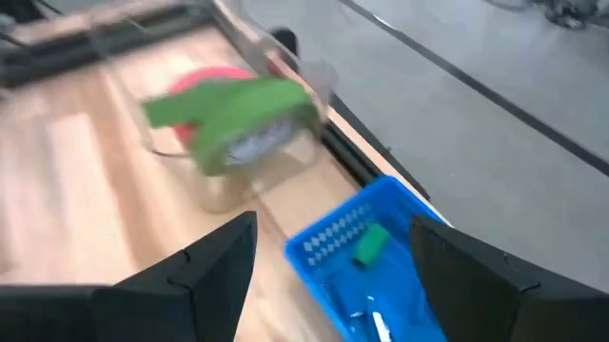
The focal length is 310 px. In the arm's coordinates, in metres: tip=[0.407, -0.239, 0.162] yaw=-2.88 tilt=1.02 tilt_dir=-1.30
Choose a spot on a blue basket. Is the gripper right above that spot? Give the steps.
Blue basket: pixel (371, 256)
Where the gripper would land: (324, 311)
Error right in the image ≈ 0.042 m
Error up in the image ≈ 0.051 m
Image right, in the arm's axes = (cos(yaw), sin(yaw)) = (cos(-2.88), sin(-2.88)) = (-0.966, -0.259)
Image up, in the arm's axes = (-sin(yaw), cos(yaw)) = (0.259, -0.966)
Move = error right × image right + error up × image up = 0.042 × (-0.966, -0.259) + 0.051 × (0.259, -0.966) = (-0.027, -0.060) m
Target = tip + move = (0.407, -0.239) + (-0.027, -0.060) = (0.380, -0.299) m
Distance to move = √((-0.027)² + (-0.060)²) = 0.066 m
Lined up (within 0.02 m)? 0.066 ≥ 0.02, so no
